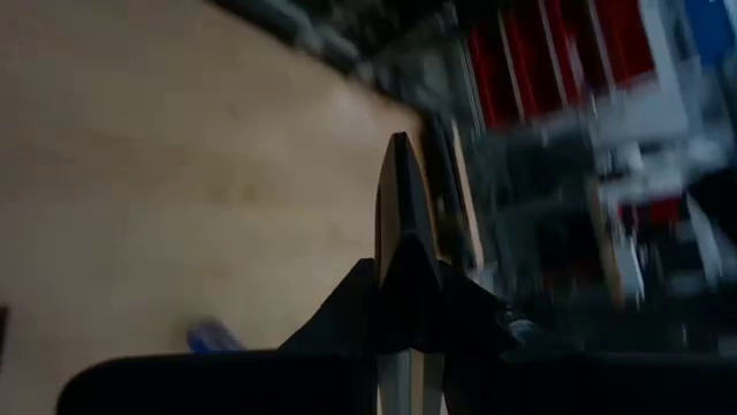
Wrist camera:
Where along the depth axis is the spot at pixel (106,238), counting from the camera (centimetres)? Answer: ~20.7 centimetres.
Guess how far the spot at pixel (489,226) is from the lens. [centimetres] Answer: ~304.9 centimetres.
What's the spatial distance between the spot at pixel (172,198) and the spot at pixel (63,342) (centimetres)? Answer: ~9.8 centimetres.
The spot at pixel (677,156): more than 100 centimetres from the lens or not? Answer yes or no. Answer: Yes.
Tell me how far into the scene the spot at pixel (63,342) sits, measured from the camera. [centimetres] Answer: ~18.2 centimetres.
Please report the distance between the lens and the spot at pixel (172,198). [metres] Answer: ~0.244 metres.
